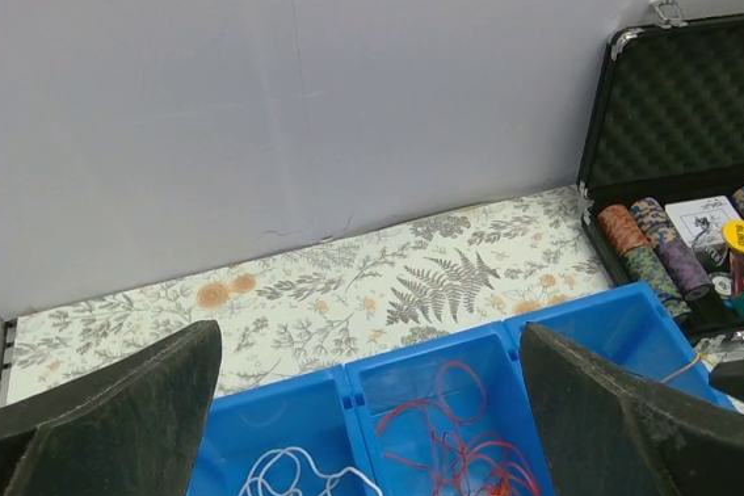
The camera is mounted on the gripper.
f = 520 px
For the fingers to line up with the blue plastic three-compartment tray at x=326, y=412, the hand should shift 0.046 meters to the left.
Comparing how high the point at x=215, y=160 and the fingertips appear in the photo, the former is higher.
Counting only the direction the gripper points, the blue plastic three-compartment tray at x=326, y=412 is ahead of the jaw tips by 0.128 meters.
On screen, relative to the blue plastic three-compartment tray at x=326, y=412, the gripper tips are higher.
